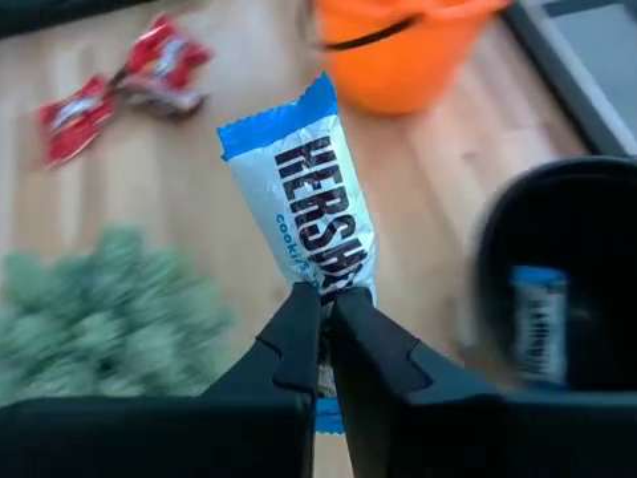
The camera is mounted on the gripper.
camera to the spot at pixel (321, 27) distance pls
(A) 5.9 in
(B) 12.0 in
B
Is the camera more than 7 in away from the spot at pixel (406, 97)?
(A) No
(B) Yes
B
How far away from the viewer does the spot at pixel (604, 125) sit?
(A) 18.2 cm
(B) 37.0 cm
B
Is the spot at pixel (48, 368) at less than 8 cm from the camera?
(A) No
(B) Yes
A
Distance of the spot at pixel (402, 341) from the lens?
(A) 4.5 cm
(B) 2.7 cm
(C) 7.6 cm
C
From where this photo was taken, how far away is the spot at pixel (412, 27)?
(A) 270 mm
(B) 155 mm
A
